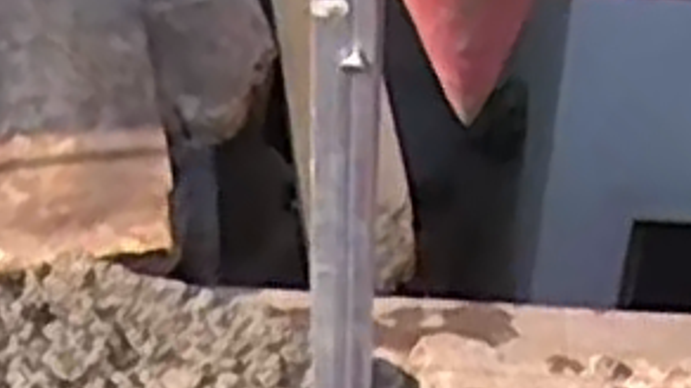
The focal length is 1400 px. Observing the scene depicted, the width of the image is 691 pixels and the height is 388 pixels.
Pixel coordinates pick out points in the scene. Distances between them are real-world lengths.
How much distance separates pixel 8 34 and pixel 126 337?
0.284 m

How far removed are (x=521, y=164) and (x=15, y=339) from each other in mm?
1915

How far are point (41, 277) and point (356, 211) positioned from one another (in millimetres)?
215

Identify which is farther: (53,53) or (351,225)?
(53,53)

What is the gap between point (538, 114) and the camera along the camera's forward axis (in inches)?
90.80

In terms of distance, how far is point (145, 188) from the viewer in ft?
2.196

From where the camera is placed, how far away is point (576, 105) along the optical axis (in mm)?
2233

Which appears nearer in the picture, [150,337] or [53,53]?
[150,337]

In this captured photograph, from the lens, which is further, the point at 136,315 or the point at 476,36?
the point at 136,315

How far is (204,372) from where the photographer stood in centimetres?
54.7

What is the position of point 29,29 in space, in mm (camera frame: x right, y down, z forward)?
(-172, -90, 780)

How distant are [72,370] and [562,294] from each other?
2049 millimetres

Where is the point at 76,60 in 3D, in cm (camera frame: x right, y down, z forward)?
(-14.2, -7.1, 75.5)

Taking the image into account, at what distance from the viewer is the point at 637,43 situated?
2050mm

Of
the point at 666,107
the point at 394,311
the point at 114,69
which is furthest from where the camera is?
the point at 666,107

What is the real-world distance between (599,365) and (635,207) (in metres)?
1.716

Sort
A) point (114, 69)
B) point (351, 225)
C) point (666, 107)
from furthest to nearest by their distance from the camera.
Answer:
point (666, 107) > point (114, 69) > point (351, 225)

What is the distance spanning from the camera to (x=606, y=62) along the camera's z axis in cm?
212.4

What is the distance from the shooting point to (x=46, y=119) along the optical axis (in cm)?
71.7

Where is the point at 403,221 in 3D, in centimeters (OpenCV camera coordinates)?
(3.3, 1.5, 78.6)

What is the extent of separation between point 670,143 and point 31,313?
1.706m

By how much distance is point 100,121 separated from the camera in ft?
2.363

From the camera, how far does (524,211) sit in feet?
8.174
